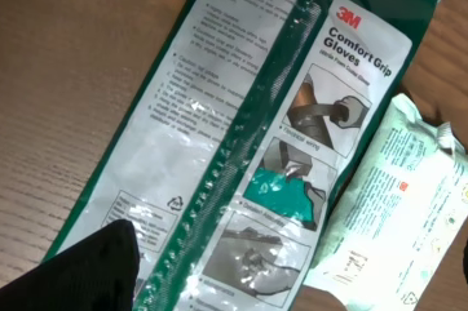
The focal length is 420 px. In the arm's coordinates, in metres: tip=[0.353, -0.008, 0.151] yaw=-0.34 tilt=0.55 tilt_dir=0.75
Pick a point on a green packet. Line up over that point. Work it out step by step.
Green packet: pixel (248, 125)
Going straight down, the gripper lands at: (226, 161)
Gap right in the picture ≈ 0.013 m
Gap up in the picture ≈ 0.020 m
Picture right, in the arm's axes = (cos(yaw), sin(yaw)) = (cos(-0.34), sin(-0.34)) = (0.943, -0.333)
Picture up, in the arm's axes = (-sin(yaw), cos(yaw)) = (0.333, 0.943)
Move = gap right × picture right + gap up × picture up = 0.013 × (0.943, -0.333) + 0.020 × (0.333, 0.943) = (0.019, 0.015) m
Target = tip + move = (0.353, -0.008) + (0.019, 0.015) = (0.372, 0.007) m
Distance to move = √(0.019² + 0.015²) = 0.024 m
Lined up already (within 0.02 m)? 0.024 ≥ 0.02, so no
